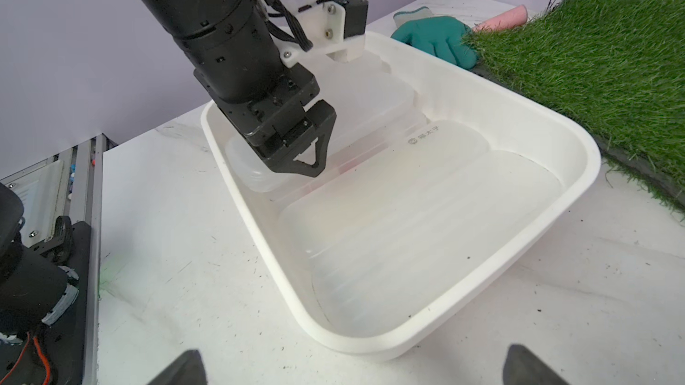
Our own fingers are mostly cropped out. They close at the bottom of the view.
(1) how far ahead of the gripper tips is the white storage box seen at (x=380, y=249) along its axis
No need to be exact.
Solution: 15 centimeters
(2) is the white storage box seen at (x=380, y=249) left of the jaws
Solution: no
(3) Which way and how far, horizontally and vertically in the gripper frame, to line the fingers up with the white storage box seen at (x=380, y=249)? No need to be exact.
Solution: 2 centimeters right and 7 centimeters down
